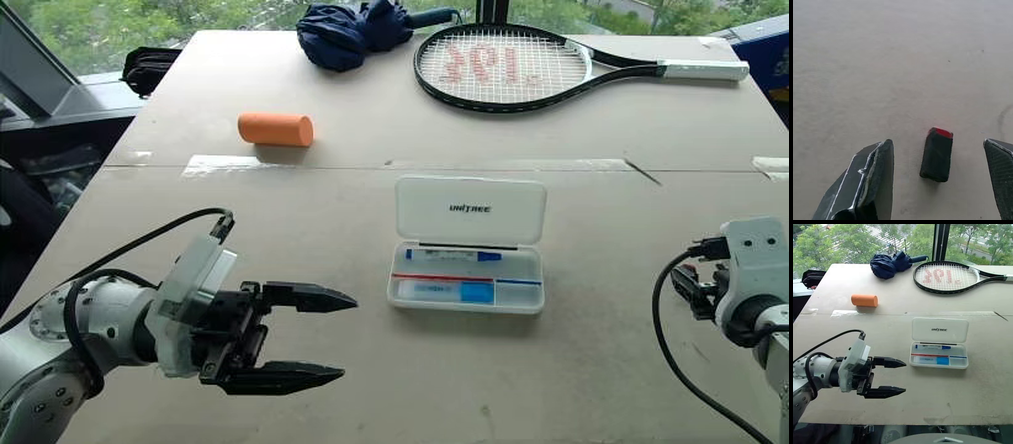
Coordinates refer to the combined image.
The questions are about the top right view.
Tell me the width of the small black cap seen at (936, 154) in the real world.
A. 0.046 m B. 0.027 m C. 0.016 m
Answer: C
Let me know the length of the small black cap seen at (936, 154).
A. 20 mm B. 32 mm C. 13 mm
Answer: B
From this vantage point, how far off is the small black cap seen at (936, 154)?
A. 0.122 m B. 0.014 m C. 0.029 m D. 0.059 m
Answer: A
